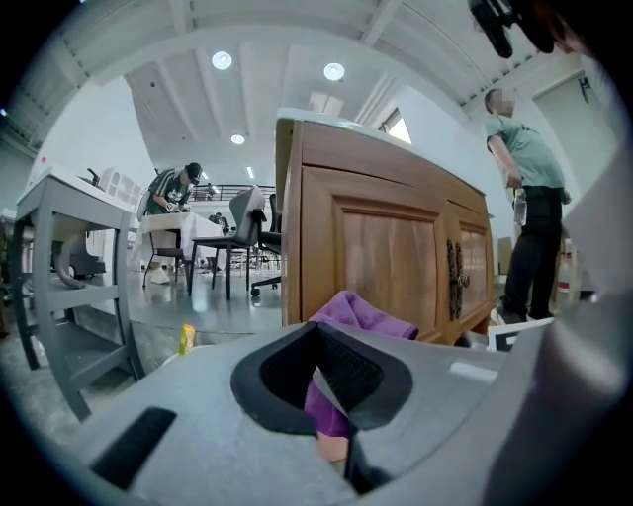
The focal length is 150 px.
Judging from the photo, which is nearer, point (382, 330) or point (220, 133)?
point (382, 330)

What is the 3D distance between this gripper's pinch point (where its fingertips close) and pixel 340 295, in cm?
2.8

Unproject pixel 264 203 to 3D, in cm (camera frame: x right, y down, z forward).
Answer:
(-44.3, -40.2, 120.6)

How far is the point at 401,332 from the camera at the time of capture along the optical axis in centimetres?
9.5

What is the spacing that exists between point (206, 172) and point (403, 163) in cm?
735.0

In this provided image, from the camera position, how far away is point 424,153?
0.219 m

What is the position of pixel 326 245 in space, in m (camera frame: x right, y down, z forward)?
(0.011, -0.005, 0.157)

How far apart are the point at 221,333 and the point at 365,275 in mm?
550

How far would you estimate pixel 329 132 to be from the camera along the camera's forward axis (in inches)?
6.62

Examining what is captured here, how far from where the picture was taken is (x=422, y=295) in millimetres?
193

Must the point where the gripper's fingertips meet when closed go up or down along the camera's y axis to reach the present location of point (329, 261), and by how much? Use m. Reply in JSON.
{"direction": "up", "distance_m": 0.041}

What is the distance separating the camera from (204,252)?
1110 mm

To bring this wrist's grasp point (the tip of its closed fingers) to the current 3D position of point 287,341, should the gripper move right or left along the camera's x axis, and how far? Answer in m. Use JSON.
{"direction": "left", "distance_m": 0.025}

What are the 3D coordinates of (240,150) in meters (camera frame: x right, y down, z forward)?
(-2.819, -3.712, 4.616)

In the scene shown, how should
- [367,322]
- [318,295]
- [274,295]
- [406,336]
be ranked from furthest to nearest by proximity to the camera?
1. [274,295]
2. [318,295]
3. [367,322]
4. [406,336]

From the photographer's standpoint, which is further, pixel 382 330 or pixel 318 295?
pixel 318 295

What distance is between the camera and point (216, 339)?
417 mm

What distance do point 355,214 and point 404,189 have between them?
0.310ft

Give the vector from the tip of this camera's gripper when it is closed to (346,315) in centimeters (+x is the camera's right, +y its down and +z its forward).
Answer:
(1.7, 0.1, 0.7)

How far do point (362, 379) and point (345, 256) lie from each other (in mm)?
122

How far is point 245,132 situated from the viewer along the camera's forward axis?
4.059 metres

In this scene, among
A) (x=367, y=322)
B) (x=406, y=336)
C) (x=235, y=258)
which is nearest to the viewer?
(x=406, y=336)

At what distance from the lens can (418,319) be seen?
0.188 m

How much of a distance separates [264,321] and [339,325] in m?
0.607

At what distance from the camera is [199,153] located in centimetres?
415.3

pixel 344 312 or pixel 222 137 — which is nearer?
pixel 344 312

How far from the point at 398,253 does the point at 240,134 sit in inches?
245.04
